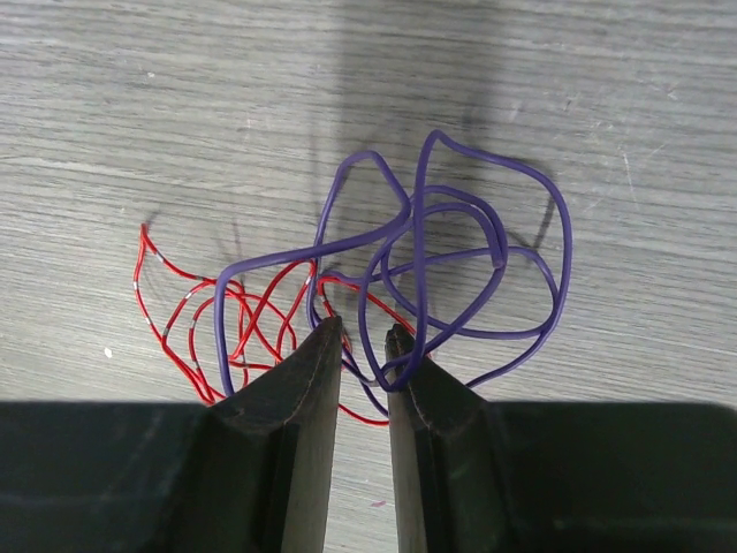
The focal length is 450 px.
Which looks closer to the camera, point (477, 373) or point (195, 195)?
point (195, 195)

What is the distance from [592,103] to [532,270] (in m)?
0.05

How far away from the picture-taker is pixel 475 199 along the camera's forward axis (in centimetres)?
12.0

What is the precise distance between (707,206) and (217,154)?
0.13m

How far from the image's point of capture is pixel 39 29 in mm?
117

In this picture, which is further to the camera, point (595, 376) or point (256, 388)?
point (595, 376)

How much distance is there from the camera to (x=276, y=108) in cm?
11.7

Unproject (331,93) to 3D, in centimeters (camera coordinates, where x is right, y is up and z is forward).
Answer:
(-1.0, 4.5, 11.2)

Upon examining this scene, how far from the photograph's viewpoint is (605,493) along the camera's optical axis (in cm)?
3.1

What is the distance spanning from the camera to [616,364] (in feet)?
0.47

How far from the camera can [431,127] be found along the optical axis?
11.2cm

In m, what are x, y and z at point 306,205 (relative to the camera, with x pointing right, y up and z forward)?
(-0.019, 0.021, 0.133)

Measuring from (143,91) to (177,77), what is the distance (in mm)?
12

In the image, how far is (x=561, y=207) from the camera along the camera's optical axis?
4.62 inches

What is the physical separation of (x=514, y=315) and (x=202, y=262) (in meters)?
0.10

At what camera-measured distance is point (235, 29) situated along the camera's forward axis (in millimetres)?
107

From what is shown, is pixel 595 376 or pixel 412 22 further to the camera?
pixel 595 376
